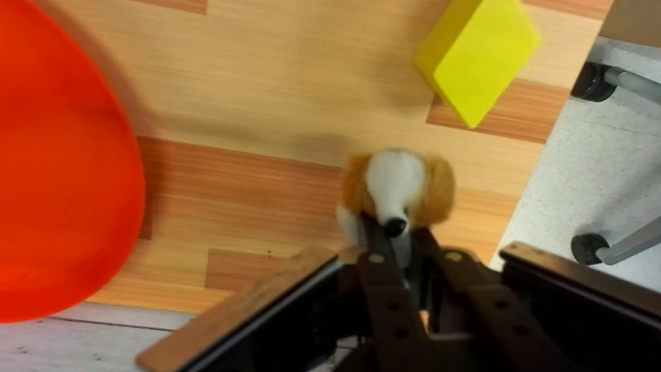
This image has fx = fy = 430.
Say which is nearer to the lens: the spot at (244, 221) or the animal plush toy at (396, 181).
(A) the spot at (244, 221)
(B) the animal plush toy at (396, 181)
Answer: B
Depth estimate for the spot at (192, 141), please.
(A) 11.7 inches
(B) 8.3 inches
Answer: B
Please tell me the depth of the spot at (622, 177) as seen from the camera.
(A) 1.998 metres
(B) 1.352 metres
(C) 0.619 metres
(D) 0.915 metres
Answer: D
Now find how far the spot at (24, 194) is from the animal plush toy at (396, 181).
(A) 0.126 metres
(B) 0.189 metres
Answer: B
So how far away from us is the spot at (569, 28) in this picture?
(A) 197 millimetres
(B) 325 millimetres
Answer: A
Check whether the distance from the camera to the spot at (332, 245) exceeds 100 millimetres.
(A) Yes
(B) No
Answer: A
